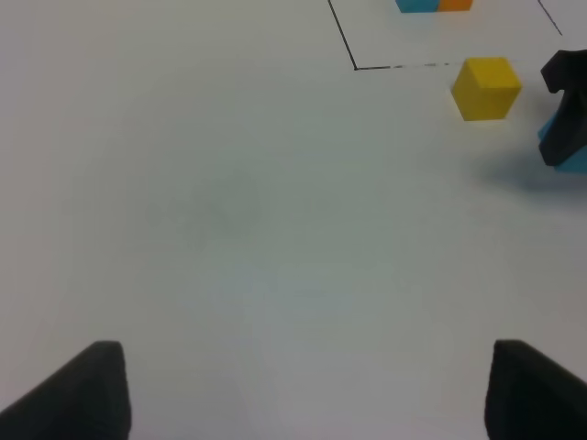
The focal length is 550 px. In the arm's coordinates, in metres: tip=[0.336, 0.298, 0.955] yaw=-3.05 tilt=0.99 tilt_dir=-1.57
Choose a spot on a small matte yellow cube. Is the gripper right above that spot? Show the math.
Small matte yellow cube: pixel (488, 86)
Where the gripper would land: below the picture
Offset right in the picture: about 0.190 m
Offset up in the picture: about 0.316 m
Picture right, in the arm's axes = (cos(yaw), sin(yaw)) = (cos(-3.05), sin(-3.05)) = (-0.996, -0.091)
Picture up, in the arm's axes = (-sin(yaw), cos(yaw)) = (0.091, -0.996)
Move = offset right * picture right + offset up * picture up = 0.190 * (-0.996, -0.091) + 0.316 * (0.091, -0.996) = (-0.160, -0.332) m
Target = tip + move = (0.336, 0.298) + (-0.160, -0.332) = (0.176, -0.034) m
Distance to move = sqrt((-0.160)^2 + (-0.332)^2) = 0.369 m
Lined up (within 0.02 m)? 0.369 >= 0.02, so no
